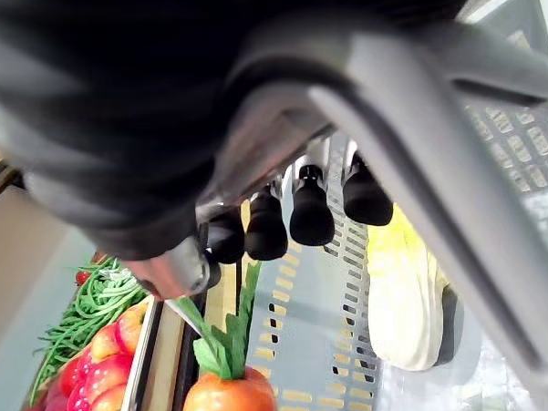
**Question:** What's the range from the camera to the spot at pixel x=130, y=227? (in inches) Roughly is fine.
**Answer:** 3 inches from the camera.

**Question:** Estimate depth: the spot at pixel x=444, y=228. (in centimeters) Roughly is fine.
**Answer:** Somewhere near 5 centimeters.

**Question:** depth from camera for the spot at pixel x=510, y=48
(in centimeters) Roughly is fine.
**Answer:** Maybe 6 centimeters.

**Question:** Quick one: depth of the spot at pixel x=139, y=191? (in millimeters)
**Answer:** I'd say 61 millimeters.

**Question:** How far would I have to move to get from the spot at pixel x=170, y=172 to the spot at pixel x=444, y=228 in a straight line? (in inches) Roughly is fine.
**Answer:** About 2 inches apart.

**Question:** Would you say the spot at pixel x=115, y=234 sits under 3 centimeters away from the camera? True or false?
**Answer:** false

